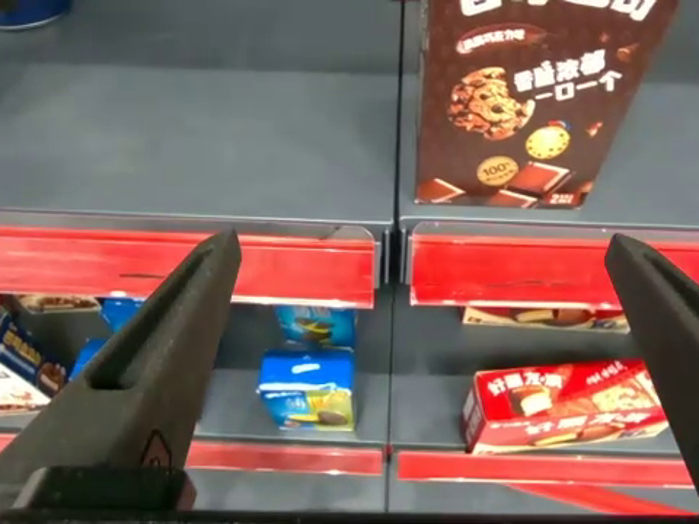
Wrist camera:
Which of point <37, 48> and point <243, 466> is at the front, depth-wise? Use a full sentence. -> Looking at point <37, 48> and point <243, 466>, the camera sits closer to point <37, 48>.
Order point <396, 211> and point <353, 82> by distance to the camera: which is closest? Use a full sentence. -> Of the two, point <396, 211> and point <353, 82>, the one nearest the camera is point <396, 211>.
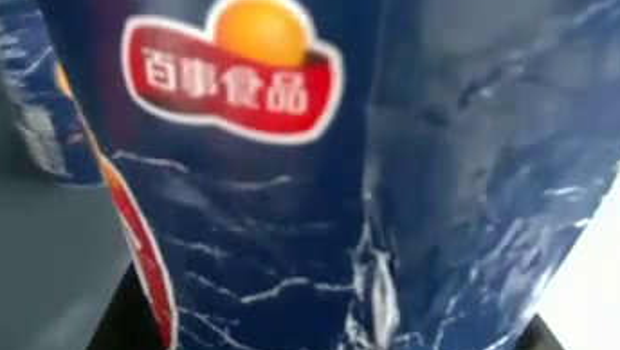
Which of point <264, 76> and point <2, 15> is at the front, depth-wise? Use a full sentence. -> Looking at point <264, 76> and point <2, 15>, the camera sits closer to point <264, 76>.
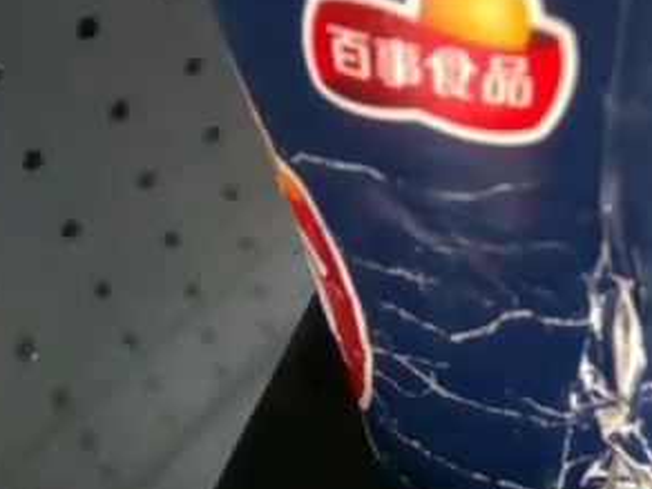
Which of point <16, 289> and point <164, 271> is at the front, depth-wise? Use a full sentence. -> Looking at point <16, 289> and point <164, 271>, the camera sits closer to point <16, 289>.
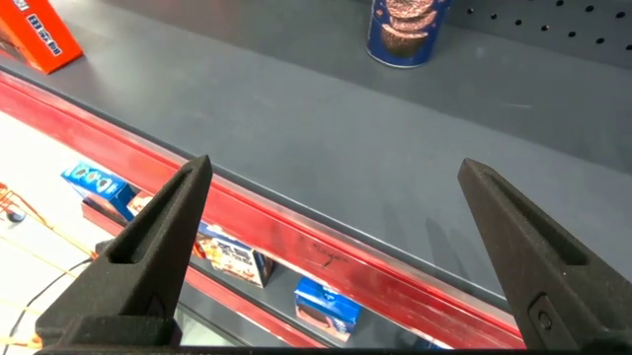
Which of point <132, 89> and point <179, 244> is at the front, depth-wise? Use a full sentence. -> Looking at point <132, 89> and point <179, 244>, the camera sits closer to point <179, 244>.
